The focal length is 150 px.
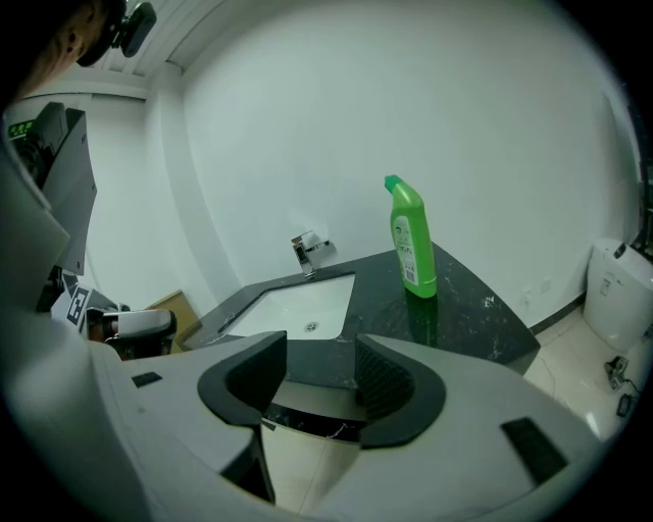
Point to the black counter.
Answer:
(469, 317)

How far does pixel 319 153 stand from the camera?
1.715 feet

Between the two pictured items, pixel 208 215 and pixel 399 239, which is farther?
pixel 208 215

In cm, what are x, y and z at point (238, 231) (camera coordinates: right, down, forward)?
(-45.1, -14.2, 74.7)

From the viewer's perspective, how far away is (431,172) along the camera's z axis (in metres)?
0.435

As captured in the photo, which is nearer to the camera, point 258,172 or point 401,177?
point 401,177

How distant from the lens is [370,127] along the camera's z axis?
440 mm

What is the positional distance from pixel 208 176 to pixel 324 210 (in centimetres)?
71.1

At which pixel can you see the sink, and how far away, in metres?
(297, 307), 0.511 metres

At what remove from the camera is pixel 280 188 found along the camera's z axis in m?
0.612

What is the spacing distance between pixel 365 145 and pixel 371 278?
468 millimetres

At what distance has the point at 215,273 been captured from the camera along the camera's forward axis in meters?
0.739

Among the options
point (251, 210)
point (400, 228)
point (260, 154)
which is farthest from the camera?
point (251, 210)

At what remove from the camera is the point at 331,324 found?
379 mm

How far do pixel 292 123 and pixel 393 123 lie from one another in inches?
15.43

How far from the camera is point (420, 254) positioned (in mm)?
230

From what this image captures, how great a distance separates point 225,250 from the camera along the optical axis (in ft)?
2.676

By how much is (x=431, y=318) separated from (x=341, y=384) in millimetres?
167

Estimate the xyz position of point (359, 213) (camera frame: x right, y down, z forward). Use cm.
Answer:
(13.6, -17.1, 56.1)
